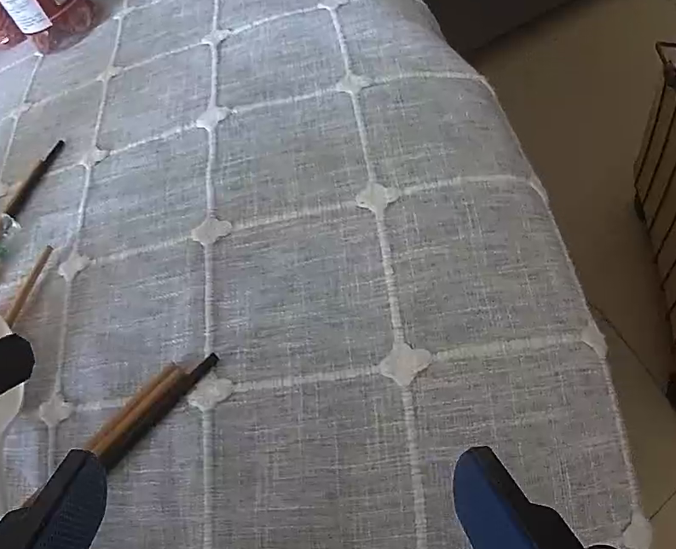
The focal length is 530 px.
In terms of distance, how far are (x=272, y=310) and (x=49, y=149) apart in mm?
187

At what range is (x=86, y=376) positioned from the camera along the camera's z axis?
7.76 inches

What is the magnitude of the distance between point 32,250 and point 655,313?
1.768ft

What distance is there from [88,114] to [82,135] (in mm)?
16

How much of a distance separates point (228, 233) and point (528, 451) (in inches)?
5.67

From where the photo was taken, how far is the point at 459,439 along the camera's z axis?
15.9 centimetres

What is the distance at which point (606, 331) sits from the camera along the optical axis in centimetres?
47.7

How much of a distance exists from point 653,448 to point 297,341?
0.417 meters

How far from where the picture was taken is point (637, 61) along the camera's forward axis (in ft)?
2.030

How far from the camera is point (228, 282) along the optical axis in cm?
20.5

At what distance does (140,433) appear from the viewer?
0.180m

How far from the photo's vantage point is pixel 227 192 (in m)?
0.226

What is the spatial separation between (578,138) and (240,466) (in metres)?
0.568

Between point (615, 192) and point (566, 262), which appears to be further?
point (615, 192)

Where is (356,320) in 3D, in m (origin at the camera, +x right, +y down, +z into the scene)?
(0.007, 0.016, 0.187)

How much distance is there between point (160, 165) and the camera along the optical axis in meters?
0.244

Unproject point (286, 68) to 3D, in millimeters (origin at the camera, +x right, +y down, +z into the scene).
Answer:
(-25, -107, 258)

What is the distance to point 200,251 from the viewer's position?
214mm

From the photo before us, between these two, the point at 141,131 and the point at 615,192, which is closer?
the point at 141,131

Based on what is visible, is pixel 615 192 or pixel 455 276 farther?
pixel 615 192

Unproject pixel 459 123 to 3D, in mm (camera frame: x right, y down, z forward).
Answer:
(54, -67, 222)

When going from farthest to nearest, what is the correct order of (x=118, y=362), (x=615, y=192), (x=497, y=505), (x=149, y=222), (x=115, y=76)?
(x=615, y=192)
(x=115, y=76)
(x=149, y=222)
(x=118, y=362)
(x=497, y=505)

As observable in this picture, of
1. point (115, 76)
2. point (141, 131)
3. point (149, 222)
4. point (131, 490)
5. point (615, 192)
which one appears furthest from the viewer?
point (615, 192)
